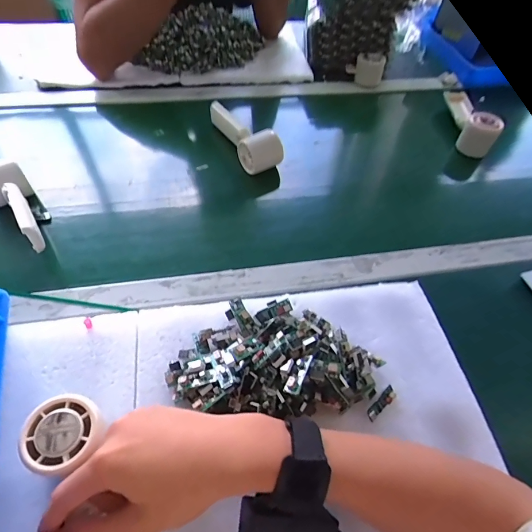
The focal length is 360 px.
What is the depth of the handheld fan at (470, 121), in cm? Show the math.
Opposite edges: (443, 93), (500, 134)
True size ≈ 13.5 cm
Size in pixels = √((500 − 443)² + (134 − 93)²) = 70 px
Depth = focal length × true size / size in pixels = 360 × 13.5 / 70 = 69.4 cm
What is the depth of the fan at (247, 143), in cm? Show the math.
Opposite edges: (214, 100), (263, 171)
True size ≈ 14.0 cm
Size in pixels = √((263 − 214)² + (171 − 100)²) = 86 px
Depth = focal length × true size / size in pixels = 360 × 14.0 / 86 = 58.6 cm
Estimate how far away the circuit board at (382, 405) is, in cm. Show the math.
Opposite edges: (393, 389), (368, 417)
True size ≈ 3.6 cm
Size in pixels = √((393 − 368)² + (417 − 389)²) = 38 px
Depth = focal length × true size / size in pixels = 360 × 3.6 / 38 = 34.1 cm
